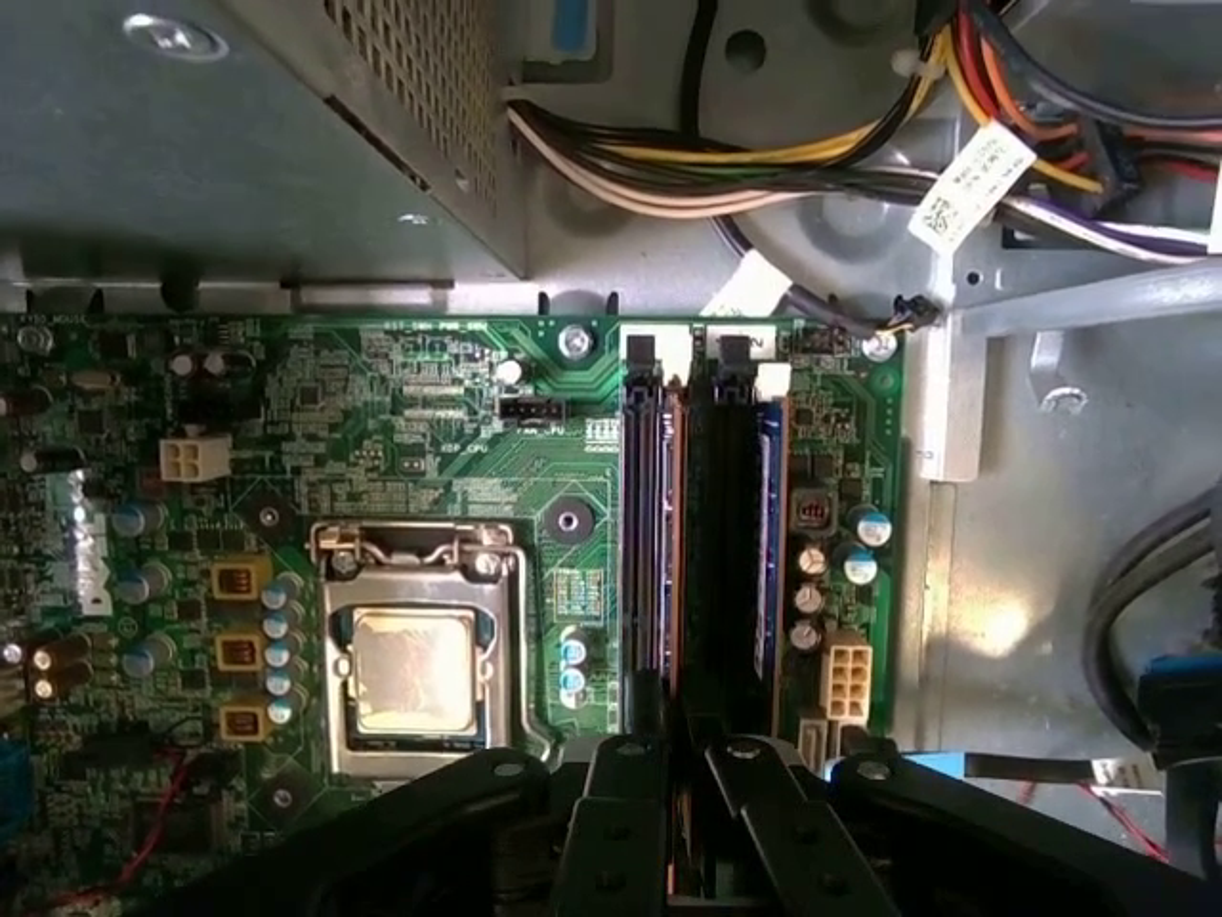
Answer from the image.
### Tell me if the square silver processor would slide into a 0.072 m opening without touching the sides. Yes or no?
yes

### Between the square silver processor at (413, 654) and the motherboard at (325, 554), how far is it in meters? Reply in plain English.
It comes to 0.033 m.

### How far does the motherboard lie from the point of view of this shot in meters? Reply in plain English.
About 0.186 m from the camera.

